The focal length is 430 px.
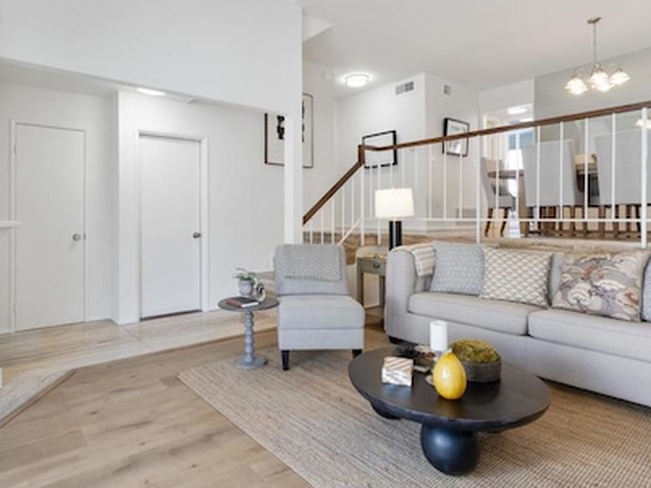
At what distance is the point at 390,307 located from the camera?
12.4ft

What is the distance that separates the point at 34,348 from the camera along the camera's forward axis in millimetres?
3367

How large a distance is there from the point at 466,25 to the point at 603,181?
214 cm

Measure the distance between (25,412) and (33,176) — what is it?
2508mm

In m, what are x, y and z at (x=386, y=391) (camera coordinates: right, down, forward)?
(0.26, 0.66, 2.00)

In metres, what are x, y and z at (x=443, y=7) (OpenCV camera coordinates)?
(1.15, -2.38, 4.38)

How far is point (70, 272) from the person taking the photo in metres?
4.14

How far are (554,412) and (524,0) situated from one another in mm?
3785

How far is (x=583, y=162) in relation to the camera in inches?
186

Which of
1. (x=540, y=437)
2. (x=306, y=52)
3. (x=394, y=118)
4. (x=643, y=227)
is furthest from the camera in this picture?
(x=394, y=118)

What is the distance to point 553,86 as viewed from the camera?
6.65 meters

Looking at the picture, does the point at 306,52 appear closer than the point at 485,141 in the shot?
Yes

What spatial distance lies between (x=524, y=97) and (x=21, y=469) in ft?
24.6

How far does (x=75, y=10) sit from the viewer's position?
2855 mm

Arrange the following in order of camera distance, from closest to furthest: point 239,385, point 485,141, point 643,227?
1. point 239,385
2. point 643,227
3. point 485,141

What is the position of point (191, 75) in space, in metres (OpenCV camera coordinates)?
(-1.19, -1.49, 3.56)

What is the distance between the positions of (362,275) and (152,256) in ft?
7.61

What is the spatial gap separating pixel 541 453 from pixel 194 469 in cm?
163

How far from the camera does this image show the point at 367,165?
6515mm

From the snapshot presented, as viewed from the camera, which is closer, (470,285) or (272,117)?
(470,285)

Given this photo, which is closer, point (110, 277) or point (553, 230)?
point (110, 277)

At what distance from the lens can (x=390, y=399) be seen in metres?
1.93

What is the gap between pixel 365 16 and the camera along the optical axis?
4.52m
